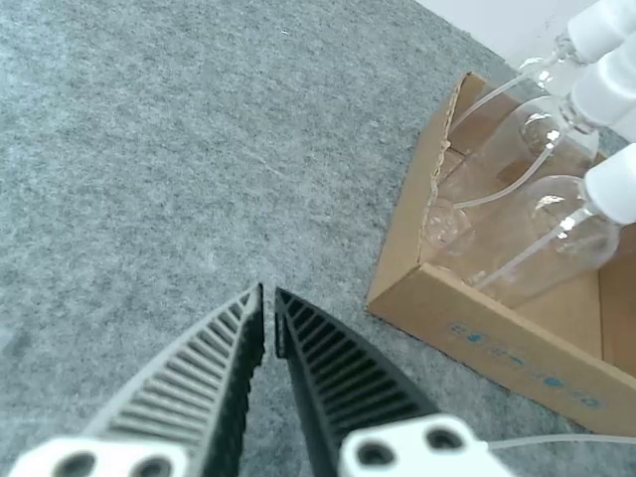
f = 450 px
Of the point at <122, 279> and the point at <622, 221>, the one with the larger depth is the point at <122, 279>.
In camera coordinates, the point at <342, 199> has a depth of 9.0in.
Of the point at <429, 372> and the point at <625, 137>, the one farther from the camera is the point at <625, 137>.
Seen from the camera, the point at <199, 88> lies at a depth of 9.2in.
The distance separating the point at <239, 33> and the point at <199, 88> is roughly 2.1in.
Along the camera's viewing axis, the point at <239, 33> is 10.3in out.
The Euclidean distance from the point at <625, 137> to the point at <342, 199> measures 13.8in.
